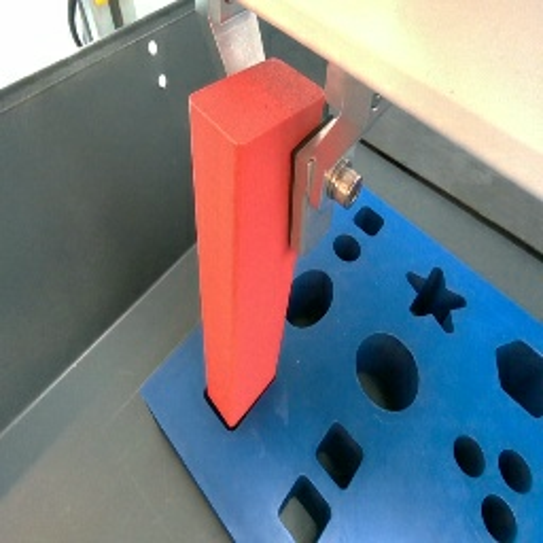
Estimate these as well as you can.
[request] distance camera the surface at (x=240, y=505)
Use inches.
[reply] 7.2 in from the camera.
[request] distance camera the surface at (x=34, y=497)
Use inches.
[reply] 8.8 in from the camera.
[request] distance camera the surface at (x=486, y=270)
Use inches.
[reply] 13.0 in from the camera.
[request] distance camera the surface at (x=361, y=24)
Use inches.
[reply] 2.8 in from the camera.
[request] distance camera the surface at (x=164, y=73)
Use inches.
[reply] 10.4 in from the camera.
